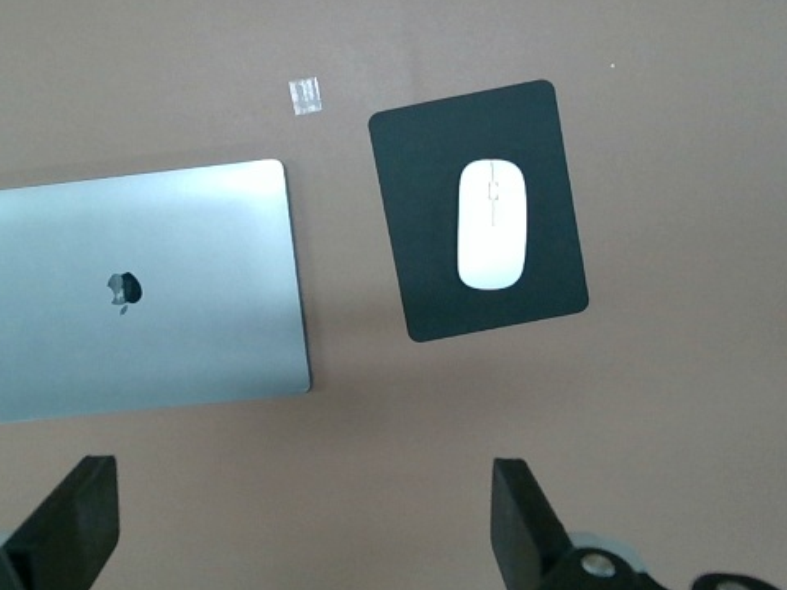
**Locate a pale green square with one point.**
not found

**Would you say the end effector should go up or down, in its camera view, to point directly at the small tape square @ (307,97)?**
up

